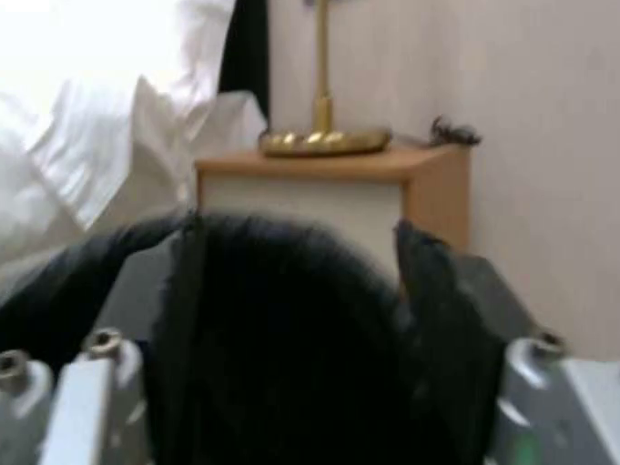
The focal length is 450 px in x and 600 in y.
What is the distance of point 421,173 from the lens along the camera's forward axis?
0.621 m

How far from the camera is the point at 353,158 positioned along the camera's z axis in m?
0.679

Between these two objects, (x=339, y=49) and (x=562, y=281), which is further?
(x=339, y=49)

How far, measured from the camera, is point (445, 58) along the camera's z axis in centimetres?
93.4

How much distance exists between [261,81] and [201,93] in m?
0.265

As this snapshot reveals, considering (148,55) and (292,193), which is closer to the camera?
(292,193)

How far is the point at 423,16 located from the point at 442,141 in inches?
9.09

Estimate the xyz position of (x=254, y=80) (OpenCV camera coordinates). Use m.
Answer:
(-0.145, -0.292, 1.133)

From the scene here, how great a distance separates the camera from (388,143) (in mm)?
761

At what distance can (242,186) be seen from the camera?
0.727 meters

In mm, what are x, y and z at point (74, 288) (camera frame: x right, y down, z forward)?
(-107, 19, 191)

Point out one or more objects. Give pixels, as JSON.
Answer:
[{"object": "black bag", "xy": [286, 360]}]

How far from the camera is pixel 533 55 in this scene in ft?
2.806

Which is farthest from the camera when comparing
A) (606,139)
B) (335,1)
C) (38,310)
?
(335,1)

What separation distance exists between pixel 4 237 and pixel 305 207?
1.346 ft

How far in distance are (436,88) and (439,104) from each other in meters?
0.025

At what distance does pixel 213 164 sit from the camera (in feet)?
2.449

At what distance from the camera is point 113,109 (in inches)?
23.40
